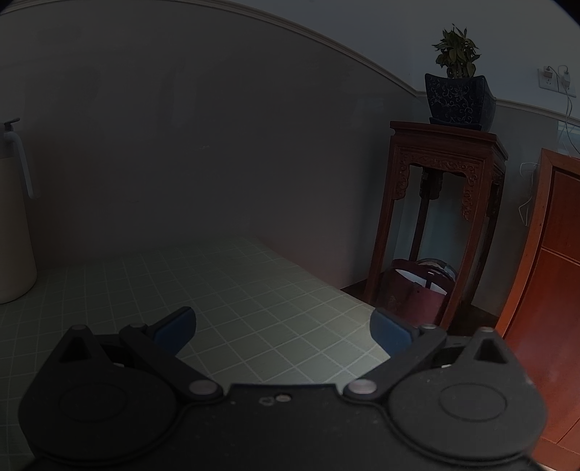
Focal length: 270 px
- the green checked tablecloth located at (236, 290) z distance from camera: 0.371 metres.
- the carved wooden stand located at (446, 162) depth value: 0.566 metres.
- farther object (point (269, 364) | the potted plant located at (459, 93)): The potted plant located at (459, 93).
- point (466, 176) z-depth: 0.527 metres.
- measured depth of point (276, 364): 0.242 metres.
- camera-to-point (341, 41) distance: 0.628 metres.
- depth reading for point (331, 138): 0.700 metres.
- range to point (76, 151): 0.343 metres.
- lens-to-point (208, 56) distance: 0.432 metres.
